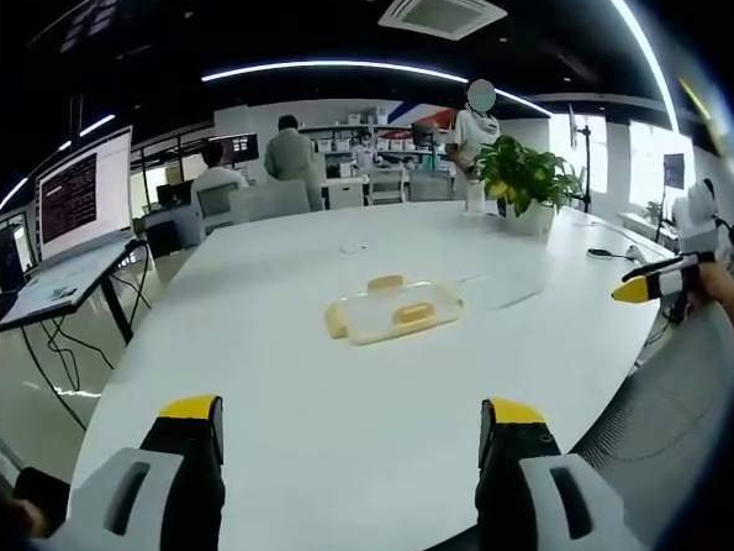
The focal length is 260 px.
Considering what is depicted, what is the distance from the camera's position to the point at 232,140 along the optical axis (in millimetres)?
2653

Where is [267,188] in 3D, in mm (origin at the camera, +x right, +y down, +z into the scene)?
(-573, -507, 1376)

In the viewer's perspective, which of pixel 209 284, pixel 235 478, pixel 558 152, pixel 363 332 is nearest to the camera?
pixel 235 478

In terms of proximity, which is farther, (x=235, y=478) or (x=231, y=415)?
(x=231, y=415)

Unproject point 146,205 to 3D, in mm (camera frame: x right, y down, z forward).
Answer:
(-4894, -1598, 4117)

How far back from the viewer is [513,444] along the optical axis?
0.06 meters

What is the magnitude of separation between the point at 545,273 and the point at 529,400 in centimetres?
38.3

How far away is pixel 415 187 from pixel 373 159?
1735mm

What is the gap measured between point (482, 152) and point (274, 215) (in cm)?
114.0

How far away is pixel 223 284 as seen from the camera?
500mm

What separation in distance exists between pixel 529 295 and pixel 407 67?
4.94 metres

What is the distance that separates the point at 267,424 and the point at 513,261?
0.60 m

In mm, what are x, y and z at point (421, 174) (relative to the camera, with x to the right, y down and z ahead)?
(692, -1264, 3076)

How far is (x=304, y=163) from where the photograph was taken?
233.8 centimetres

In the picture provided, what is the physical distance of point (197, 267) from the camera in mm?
607

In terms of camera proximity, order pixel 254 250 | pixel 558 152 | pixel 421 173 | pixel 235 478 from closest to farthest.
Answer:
pixel 235 478 < pixel 254 250 < pixel 421 173 < pixel 558 152

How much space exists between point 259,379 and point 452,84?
667.3 centimetres

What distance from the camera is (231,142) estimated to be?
8.707 ft

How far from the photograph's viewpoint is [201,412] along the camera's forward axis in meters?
0.08

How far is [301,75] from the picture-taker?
414.2 centimetres

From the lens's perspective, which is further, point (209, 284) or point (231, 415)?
point (209, 284)

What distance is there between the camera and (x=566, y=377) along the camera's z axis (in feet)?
0.75

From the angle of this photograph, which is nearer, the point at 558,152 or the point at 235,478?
the point at 235,478
